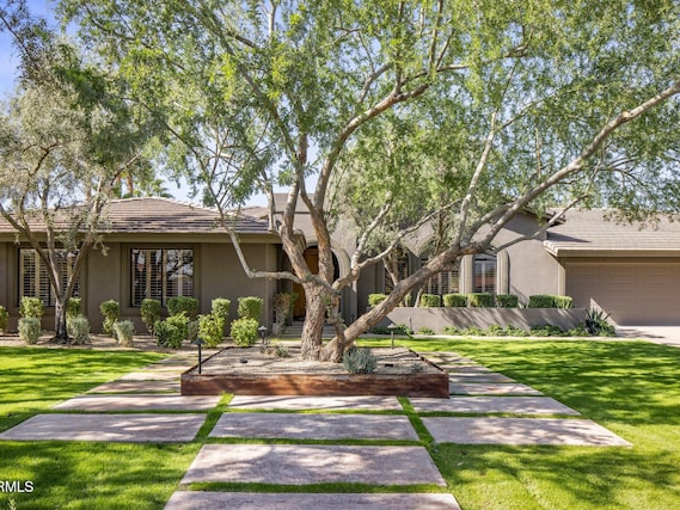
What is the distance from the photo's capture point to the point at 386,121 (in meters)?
10.5

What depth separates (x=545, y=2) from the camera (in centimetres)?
779

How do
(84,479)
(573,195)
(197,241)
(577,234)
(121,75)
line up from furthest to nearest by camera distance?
(577,234) → (197,241) → (573,195) → (121,75) → (84,479)

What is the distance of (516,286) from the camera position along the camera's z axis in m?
20.3

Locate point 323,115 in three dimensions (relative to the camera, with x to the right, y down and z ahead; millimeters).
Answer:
(-257, -2138, 8395)

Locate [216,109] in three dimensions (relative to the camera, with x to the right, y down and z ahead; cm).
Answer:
(-184, -218, 819)

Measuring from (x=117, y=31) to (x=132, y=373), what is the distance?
594 centimetres

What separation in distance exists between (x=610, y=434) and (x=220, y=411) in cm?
483

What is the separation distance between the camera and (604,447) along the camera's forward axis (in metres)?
6.05

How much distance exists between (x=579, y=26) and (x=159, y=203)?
1432 cm

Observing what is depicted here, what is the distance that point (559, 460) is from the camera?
18.3 ft

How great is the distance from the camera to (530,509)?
4.43 meters

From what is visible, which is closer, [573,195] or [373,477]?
[373,477]

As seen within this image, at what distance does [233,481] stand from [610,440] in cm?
429

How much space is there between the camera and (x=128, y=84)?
8.43m

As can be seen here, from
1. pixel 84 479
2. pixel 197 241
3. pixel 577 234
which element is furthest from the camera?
pixel 577 234

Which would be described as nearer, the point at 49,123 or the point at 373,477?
the point at 373,477

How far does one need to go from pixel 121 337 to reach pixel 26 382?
5.03m

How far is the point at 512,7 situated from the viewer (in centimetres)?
799

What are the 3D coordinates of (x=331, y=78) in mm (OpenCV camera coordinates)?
(-126, -2629, 8163)

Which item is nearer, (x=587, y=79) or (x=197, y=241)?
(x=587, y=79)

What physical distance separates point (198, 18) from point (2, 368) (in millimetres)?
7613

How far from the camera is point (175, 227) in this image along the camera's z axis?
52.4 feet
